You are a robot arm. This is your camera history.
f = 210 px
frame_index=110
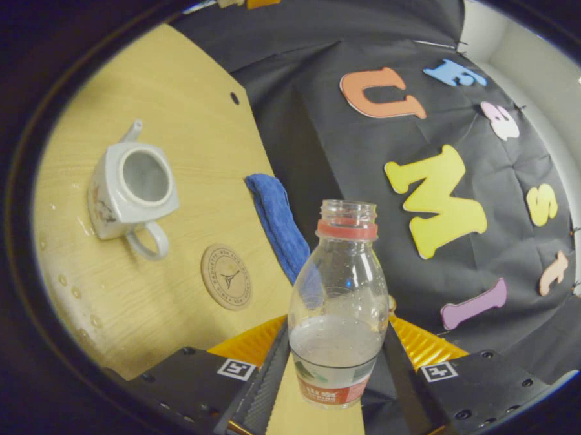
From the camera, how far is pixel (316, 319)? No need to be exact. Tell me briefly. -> Close to 10 cm.
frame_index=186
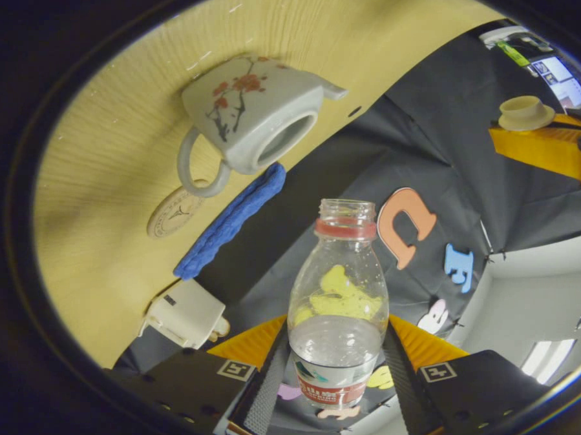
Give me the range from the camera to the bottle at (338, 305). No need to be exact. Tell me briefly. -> Looks like 10 cm.
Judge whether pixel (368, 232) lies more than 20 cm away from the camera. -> no
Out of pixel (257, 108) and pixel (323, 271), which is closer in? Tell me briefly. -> Pixel (257, 108).
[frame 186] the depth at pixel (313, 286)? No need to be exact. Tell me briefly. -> Somewhere near 11 cm.
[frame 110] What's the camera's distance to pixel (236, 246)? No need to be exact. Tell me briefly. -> Looks like 32 cm.
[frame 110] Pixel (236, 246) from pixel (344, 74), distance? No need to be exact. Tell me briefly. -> Close to 92 cm.
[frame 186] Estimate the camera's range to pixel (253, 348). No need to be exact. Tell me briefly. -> Pixel (253, 348) sits about 9 cm away.
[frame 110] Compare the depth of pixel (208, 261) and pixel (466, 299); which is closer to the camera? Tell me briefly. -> The closer one is pixel (208, 261).
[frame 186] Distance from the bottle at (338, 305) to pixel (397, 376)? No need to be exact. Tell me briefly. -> Somewhere around 6 cm.
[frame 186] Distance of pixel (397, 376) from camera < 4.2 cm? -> no
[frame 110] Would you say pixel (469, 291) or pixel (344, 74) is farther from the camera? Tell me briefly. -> Pixel (344, 74) is the farther one.
